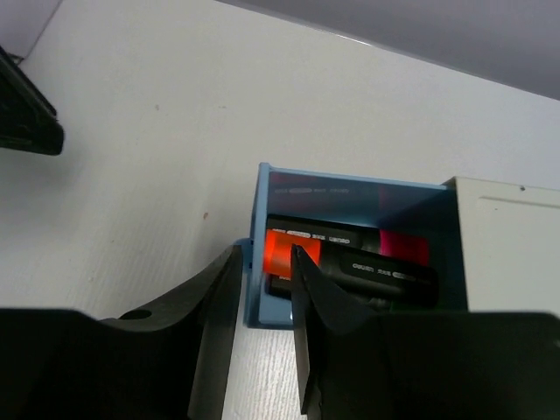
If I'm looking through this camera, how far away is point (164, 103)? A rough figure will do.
Around 34 centimeters.
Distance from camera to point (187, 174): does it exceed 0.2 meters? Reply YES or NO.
YES
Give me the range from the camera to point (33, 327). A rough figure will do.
Somewhere near 3 centimeters.
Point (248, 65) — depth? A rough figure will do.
I'd say 37 centimeters.
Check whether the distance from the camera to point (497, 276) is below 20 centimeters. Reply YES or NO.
YES
